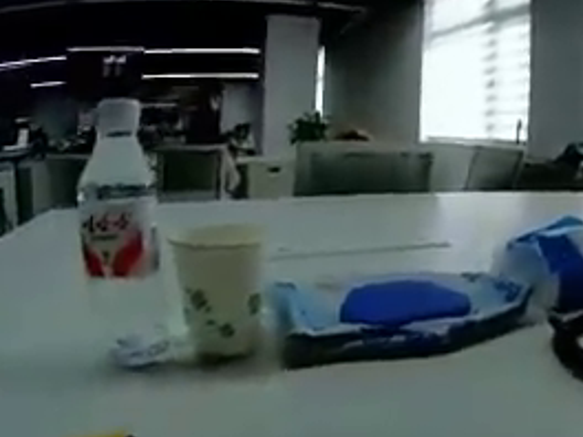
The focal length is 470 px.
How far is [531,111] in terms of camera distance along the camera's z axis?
9.198ft

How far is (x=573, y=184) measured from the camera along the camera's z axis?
6.938ft

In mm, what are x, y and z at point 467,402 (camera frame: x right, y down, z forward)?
(101, 113, 251)

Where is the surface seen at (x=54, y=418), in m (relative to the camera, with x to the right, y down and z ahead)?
(-0.153, 0.115, 0.240)

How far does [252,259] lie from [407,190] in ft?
3.67

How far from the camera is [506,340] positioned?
33.0 cm

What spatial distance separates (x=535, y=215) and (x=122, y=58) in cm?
322.4

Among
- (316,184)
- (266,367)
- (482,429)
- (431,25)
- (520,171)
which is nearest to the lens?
(482,429)

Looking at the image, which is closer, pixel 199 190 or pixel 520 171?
pixel 520 171

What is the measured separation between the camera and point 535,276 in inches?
16.15

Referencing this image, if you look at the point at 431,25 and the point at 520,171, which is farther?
the point at 431,25

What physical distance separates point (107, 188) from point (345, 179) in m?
1.11

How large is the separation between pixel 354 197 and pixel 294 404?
98.6 cm

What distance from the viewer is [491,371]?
0.29 meters

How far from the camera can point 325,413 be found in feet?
0.83

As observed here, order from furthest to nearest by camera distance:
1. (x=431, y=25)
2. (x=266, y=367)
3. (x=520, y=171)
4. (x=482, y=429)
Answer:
(x=431, y=25), (x=520, y=171), (x=266, y=367), (x=482, y=429)

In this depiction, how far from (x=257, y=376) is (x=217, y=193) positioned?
2.46 meters

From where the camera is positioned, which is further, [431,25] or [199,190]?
[431,25]

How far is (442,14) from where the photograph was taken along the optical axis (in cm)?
397.8

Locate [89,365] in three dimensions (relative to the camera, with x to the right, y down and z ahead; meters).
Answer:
(-0.156, 0.103, 0.311)

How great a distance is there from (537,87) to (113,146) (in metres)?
3.11

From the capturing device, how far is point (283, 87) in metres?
5.20

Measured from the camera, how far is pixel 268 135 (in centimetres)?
521.7
